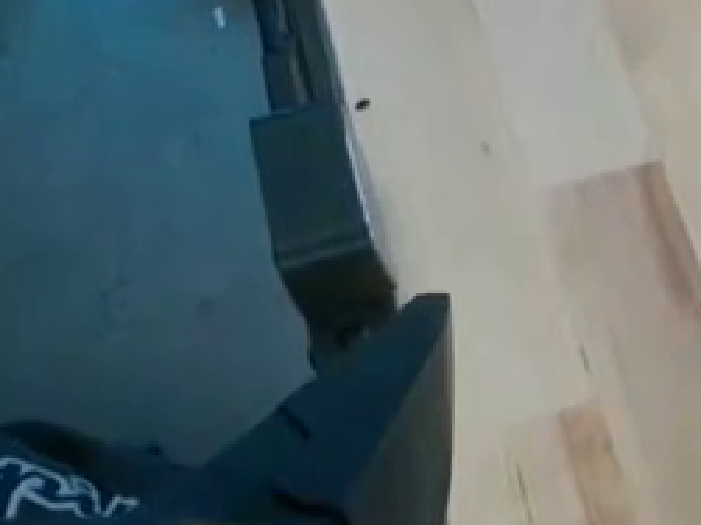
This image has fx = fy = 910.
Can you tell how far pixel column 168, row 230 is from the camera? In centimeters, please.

112.5 cm

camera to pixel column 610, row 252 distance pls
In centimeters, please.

27.3 cm

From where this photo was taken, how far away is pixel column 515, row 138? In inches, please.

11.4 in

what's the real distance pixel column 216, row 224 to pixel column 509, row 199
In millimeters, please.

863 mm

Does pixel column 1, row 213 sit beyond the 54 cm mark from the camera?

yes

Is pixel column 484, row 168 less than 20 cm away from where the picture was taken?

no

